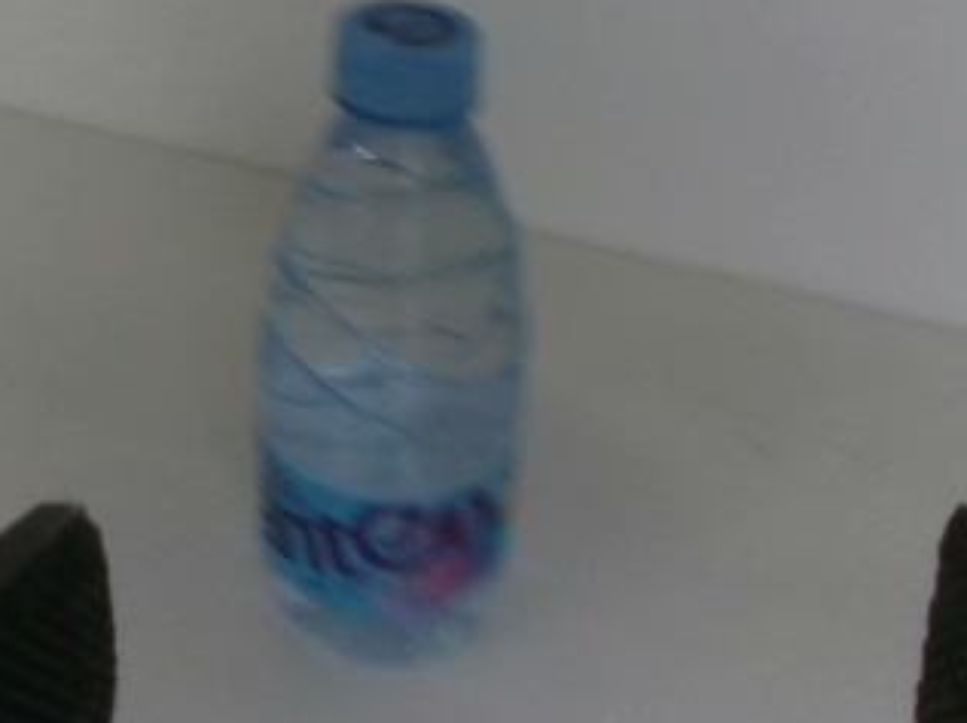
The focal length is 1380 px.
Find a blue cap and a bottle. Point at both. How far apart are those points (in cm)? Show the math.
Blue cap: pixel (410, 41), depth: about 29.0 cm
Bottle: pixel (388, 340), depth: about 31.0 cm
Difference in the image plane: about 6.5 cm
Depth difference = 31.0 - 29.0 = 2.0 cm
Distance = sqrt(difference in the image plane^2 + depth difference^2) = sqrt(6.5^2 + 2.0^2) = 6.8 cm
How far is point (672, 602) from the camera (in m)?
0.390
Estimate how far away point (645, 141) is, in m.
0.510
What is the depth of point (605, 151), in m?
0.517
